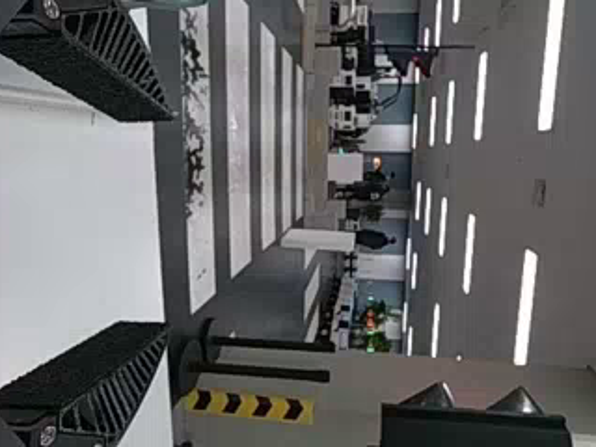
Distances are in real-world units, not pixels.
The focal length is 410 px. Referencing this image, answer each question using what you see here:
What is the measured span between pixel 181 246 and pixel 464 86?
20.864ft

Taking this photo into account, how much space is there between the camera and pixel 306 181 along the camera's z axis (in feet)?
22.068

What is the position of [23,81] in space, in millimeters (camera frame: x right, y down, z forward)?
(-288, -150, 432)

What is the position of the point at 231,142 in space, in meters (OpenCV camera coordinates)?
(-0.514, -0.636, 3.188)

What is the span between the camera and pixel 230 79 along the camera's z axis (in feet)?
10.087

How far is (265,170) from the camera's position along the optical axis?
13.836 ft

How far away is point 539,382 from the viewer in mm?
2599

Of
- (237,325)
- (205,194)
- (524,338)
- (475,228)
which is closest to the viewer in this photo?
(205,194)

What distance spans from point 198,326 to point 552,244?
118.74 inches

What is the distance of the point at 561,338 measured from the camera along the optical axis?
10.444 ft

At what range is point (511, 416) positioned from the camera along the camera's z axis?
60.90 inches

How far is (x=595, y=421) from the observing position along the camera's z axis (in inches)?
86.75

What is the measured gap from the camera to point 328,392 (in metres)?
2.564

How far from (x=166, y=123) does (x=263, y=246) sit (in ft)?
7.209

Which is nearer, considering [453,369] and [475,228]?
[453,369]

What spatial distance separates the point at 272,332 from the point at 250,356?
1.802m

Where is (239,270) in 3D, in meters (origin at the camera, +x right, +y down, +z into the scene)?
(-0.495, 0.405, 3.474)

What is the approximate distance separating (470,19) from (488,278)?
14.434ft

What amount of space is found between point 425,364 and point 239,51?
2.810 metres

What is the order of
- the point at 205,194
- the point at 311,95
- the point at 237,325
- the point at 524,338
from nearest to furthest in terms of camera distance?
1. the point at 205,194
2. the point at 237,325
3. the point at 524,338
4. the point at 311,95

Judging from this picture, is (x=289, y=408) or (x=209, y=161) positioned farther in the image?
(x=209, y=161)

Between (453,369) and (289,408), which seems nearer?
(289,408)

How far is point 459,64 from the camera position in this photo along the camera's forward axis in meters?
7.354
